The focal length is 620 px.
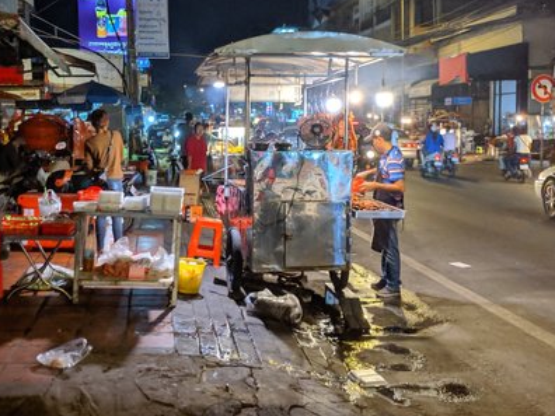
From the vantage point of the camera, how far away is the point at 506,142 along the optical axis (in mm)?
20660

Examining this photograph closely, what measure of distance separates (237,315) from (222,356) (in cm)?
108

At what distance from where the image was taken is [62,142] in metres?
12.6

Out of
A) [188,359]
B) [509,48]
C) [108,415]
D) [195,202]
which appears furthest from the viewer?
[509,48]

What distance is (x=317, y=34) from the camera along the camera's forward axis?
279 inches

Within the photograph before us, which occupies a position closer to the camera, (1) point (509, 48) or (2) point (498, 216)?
(2) point (498, 216)

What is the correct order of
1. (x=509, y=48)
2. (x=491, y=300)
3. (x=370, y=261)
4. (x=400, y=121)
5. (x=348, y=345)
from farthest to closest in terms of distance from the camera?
(x=400, y=121)
(x=509, y=48)
(x=370, y=261)
(x=491, y=300)
(x=348, y=345)

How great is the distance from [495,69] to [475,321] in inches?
864

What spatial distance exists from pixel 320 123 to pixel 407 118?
28.4 metres

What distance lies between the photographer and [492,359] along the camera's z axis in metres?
5.61

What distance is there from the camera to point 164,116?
169ft

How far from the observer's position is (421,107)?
3868 cm

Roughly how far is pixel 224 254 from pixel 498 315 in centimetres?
314

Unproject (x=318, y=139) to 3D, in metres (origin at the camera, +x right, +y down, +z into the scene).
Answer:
(0.54, -0.91, 8.26)

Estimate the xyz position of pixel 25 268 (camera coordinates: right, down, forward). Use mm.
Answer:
(-3084, 741, 7464)

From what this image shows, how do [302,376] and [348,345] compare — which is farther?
[348,345]

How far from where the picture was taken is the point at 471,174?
22.9 meters

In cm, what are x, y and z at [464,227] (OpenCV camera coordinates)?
(344, 35, 1192)

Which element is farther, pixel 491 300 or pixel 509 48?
pixel 509 48

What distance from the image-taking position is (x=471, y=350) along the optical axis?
5.82 metres

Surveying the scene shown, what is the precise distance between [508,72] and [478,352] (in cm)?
2260

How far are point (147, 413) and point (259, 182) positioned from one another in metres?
2.89

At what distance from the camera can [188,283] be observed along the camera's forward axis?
659cm
